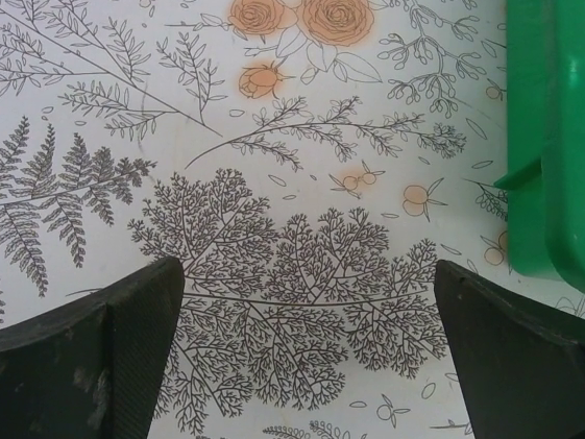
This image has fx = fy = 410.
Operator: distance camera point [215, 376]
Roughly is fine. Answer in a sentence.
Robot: The camera sees point [215, 376] at a depth of 16 centimeters.
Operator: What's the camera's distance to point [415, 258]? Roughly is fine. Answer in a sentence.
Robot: From the look of it, point [415, 258] is 18 centimeters from the camera.
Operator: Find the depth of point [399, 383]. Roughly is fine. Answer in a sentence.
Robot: The distance between the lens and point [399, 383] is 17 centimeters.
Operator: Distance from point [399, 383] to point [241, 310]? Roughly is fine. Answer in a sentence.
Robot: A string stretched from point [241, 310] to point [399, 383] would measure 7 centimeters.
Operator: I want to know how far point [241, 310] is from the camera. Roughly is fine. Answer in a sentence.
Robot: The range from the camera to point [241, 310] is 17 centimeters.
